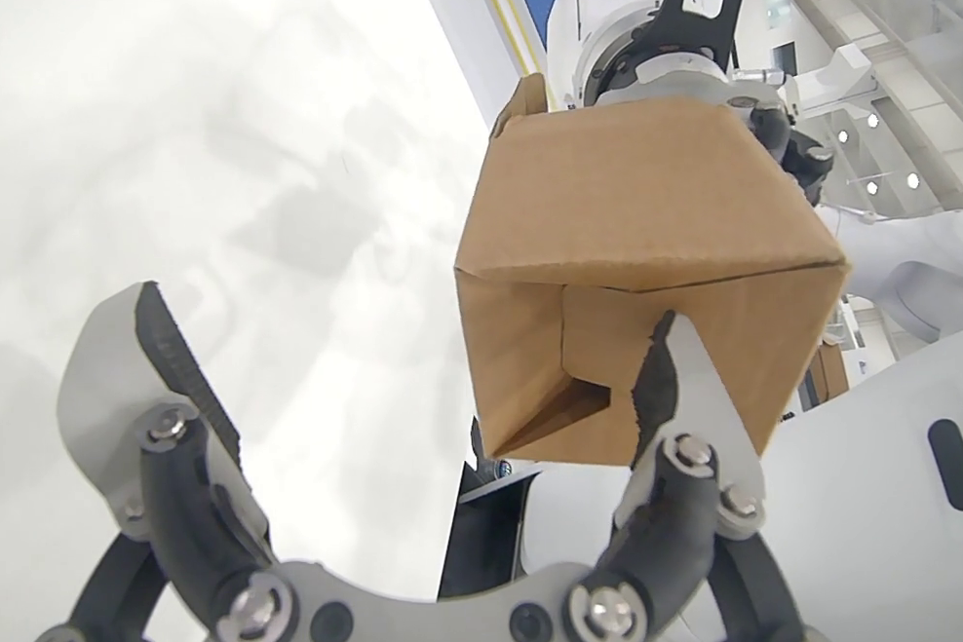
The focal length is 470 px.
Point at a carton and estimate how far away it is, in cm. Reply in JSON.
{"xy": [623, 280], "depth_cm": 10.1}
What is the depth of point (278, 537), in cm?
28.7
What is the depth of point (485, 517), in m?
0.802
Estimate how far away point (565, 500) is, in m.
0.602
